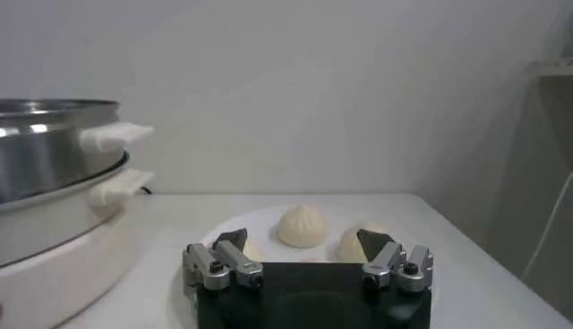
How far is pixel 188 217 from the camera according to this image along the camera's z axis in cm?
48.5

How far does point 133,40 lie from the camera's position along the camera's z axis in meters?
0.540

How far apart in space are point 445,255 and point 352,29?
0.423 meters

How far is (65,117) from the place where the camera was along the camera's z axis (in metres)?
0.237

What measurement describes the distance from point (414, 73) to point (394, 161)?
0.184m

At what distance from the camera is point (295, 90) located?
0.578 meters

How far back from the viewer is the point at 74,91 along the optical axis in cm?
56.9

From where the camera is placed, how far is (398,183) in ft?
2.164

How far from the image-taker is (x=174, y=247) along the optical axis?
0.411m

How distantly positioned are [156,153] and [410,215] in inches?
21.03

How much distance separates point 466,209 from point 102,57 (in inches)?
33.20

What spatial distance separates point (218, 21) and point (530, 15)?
22.92 inches

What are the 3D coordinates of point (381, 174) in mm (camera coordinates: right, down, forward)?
(204, 20, 650)

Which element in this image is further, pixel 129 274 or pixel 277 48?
pixel 277 48

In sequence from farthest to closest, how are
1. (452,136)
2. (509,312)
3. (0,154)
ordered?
1. (452,136)
2. (509,312)
3. (0,154)

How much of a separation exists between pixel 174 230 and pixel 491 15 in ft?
2.225

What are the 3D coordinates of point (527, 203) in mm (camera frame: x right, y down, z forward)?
(566, 89, 690)

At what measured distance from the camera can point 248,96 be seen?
579 millimetres

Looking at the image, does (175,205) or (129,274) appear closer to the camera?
(129,274)

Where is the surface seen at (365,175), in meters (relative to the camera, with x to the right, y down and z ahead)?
(0.168, 0.022, 0.649)

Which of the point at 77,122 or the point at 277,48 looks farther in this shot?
the point at 277,48

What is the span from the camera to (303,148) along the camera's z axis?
24.50 inches

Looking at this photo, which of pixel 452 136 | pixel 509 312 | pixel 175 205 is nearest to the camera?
pixel 509 312
